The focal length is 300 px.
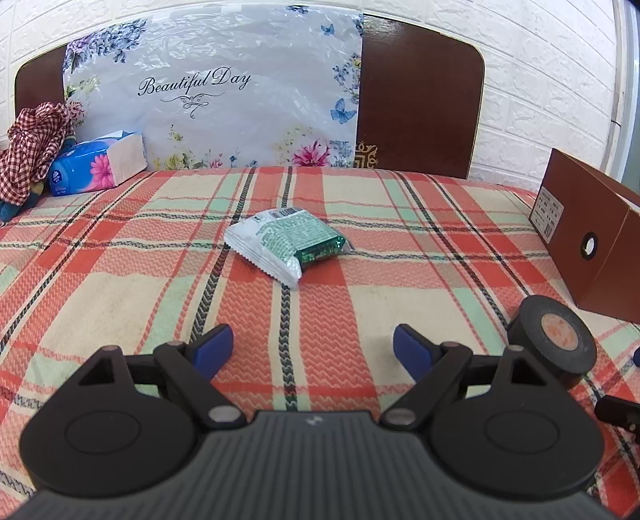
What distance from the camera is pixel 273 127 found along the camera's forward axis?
39.2 cm

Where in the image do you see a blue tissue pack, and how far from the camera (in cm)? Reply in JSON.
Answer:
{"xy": [96, 164], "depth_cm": 29.8}

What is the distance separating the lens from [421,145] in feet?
1.380

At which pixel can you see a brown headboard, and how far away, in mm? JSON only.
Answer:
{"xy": [416, 108], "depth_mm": 390}

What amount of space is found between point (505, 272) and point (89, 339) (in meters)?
0.322

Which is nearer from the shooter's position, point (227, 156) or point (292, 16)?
point (292, 16)

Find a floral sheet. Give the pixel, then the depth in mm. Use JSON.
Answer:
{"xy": [216, 92], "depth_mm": 355}

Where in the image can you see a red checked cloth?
[34,148]

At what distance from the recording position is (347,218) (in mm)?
281

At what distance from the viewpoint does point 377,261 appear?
0.229 m

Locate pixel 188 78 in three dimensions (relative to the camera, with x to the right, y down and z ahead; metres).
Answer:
(-0.173, -0.252, 0.339)

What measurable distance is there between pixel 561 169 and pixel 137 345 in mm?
428

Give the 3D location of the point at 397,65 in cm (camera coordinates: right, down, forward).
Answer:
(12.5, -27.8, 35.4)

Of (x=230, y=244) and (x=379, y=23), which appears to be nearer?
(x=230, y=244)

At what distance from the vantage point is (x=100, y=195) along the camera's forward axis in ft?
0.989

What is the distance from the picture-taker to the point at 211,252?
0.716ft

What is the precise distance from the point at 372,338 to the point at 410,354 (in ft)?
0.144

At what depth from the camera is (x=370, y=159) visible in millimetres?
431

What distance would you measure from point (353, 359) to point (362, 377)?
12 mm

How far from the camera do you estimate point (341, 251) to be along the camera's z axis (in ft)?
0.764

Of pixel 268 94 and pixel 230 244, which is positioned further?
pixel 268 94
